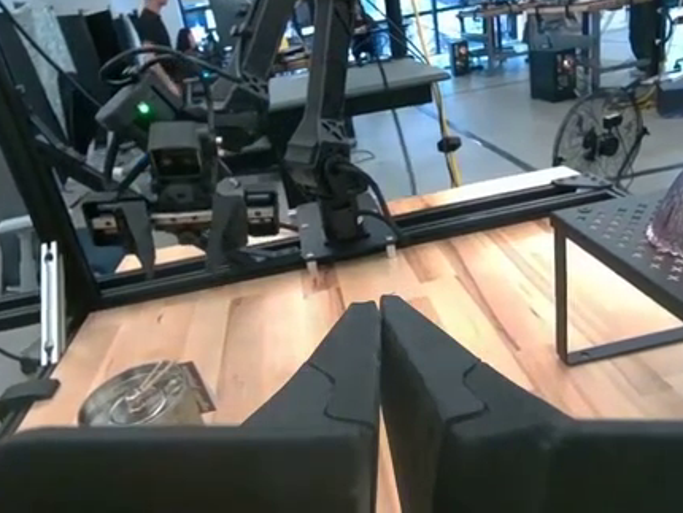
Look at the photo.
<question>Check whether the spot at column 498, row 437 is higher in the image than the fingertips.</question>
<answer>No.</answer>
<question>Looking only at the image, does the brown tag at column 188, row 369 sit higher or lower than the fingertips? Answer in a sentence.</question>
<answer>In the image, the brown tag at column 188, row 369 appears lower than the fingertips.</answer>
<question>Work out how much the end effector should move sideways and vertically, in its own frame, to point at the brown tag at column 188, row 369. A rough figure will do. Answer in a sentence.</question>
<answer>Shift 12 cm to the left and 18 cm down.</answer>
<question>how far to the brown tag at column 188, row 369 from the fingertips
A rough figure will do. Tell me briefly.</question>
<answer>32 cm from the fingertips.</answer>
